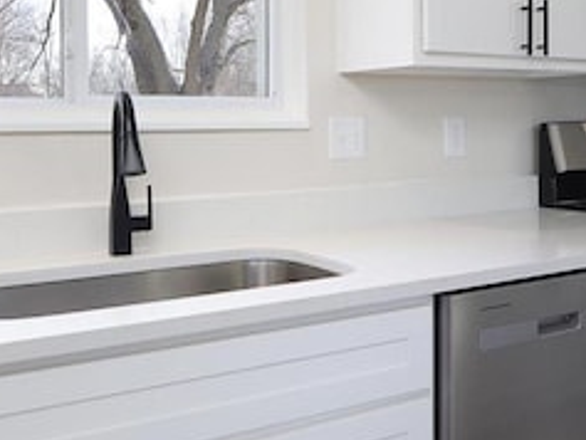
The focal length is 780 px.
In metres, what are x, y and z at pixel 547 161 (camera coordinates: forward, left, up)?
(2.61, -0.85, 0.20)

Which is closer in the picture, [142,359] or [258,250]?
[142,359]

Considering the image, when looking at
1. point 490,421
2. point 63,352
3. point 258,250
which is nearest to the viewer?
point 63,352

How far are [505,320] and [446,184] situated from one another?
87cm

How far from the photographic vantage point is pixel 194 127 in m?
1.97

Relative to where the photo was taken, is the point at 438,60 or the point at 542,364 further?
the point at 438,60

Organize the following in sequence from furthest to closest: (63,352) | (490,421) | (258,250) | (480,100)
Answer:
1. (480,100)
2. (258,250)
3. (490,421)
4. (63,352)

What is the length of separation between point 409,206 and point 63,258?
1045mm

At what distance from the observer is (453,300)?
153 cm

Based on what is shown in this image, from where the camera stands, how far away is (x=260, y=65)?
2176 mm

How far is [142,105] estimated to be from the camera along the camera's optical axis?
1968 millimetres

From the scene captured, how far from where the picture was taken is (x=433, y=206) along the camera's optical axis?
237 centimetres

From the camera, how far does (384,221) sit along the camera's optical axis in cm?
227

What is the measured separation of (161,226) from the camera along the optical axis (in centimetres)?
191

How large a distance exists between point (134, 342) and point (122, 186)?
0.63 metres

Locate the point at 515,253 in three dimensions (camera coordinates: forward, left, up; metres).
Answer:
(1.74, -0.49, -0.07)

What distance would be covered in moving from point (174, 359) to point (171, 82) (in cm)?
100

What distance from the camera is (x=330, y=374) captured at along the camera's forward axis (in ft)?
4.61

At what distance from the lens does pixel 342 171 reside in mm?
2226

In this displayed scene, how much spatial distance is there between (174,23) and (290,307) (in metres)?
1.04

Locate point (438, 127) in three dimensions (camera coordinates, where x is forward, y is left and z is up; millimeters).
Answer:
(2396, -448, 290)

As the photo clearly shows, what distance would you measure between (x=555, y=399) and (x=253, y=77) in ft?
3.73
